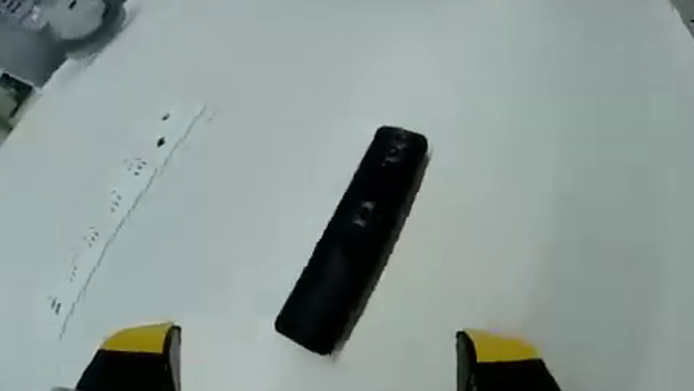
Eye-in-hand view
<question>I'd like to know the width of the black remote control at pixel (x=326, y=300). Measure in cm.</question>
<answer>4.2 cm</answer>
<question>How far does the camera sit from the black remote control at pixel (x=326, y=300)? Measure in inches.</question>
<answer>6.9 in</answer>
